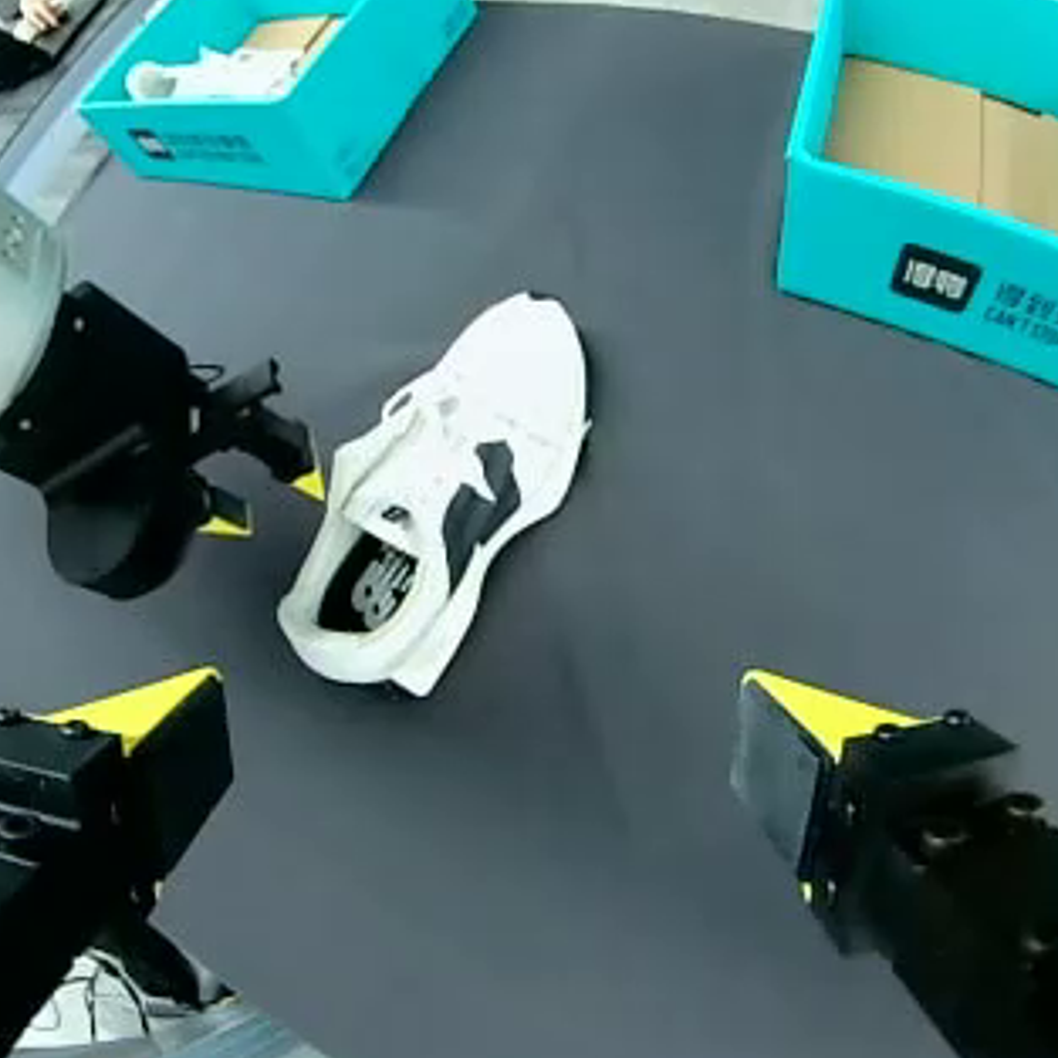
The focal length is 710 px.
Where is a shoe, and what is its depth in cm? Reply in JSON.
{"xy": [468, 458], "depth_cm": 42.3}
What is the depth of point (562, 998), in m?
0.342
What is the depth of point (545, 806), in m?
0.400
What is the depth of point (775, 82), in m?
0.567
